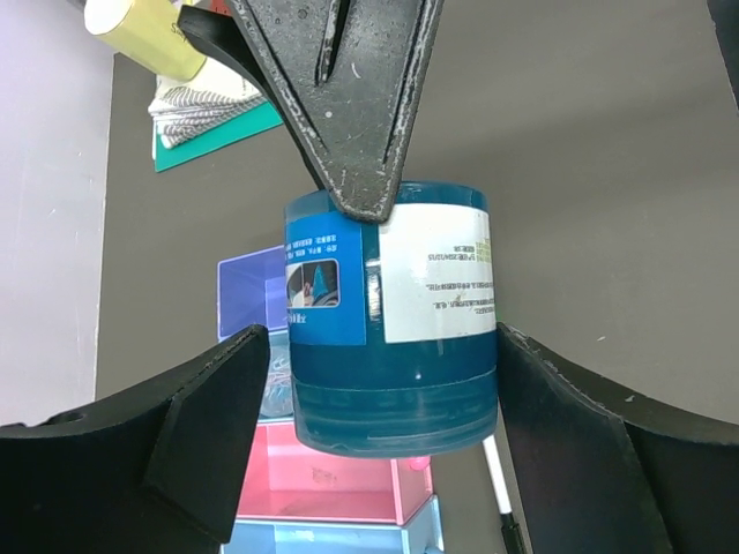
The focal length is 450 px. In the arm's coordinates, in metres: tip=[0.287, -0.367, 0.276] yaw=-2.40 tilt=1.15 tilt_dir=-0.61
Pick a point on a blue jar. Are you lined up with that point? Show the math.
Blue jar: pixel (394, 351)
Going straight down, the gripper lands at: (378, 335)
Offset right in the picture ~ 0.020 m
Offset up in the picture ~ -0.008 m
Picture right, in the arm's axes = (cos(yaw), sin(yaw)) = (cos(-2.40), sin(-2.40)) = (-0.737, -0.675)
Picture up, in the arm's axes = (-sin(yaw), cos(yaw)) = (0.675, -0.737)
Move = offset right * picture right + offset up * picture up = 0.020 * (-0.737, -0.675) + (-0.008) * (0.675, -0.737) = (-0.020, -0.008) m
Goal = tip + move = (0.287, -0.367) + (-0.020, -0.008) = (0.267, -0.375) m
Length of the move = sqrt((-0.020)**2 + (-0.008)**2) = 0.022 m
Lined up (within 0.02 m)? 0.022 >= 0.02, so no
